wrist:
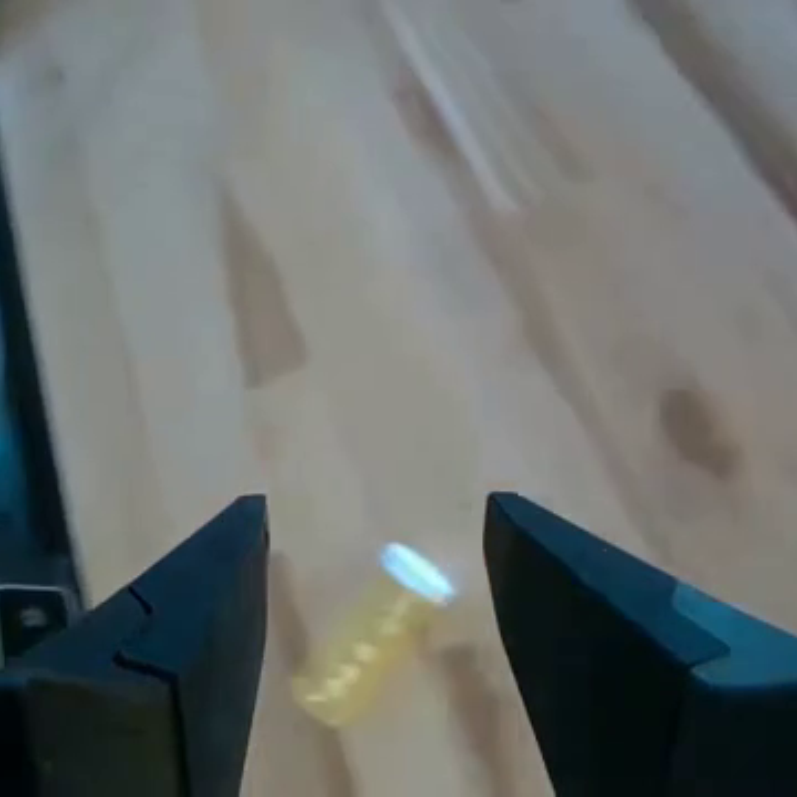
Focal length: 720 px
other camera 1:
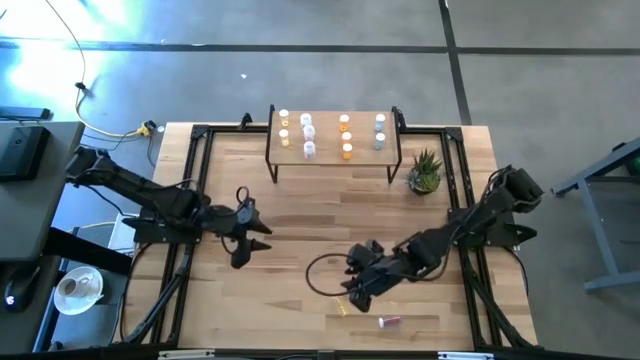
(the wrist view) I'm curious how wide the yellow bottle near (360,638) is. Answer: 26 mm
